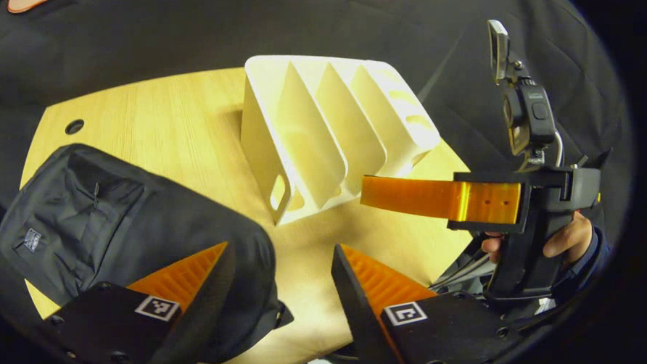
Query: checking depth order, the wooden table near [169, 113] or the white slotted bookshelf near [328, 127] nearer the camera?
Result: The white slotted bookshelf
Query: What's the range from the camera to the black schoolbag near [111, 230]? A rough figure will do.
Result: 22 cm
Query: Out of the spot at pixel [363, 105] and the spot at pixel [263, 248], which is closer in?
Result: The spot at pixel [263, 248]
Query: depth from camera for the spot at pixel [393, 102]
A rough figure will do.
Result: 42 cm
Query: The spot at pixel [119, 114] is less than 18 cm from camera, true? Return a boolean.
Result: False
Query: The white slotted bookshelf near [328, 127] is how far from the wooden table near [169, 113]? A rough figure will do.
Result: 37 cm
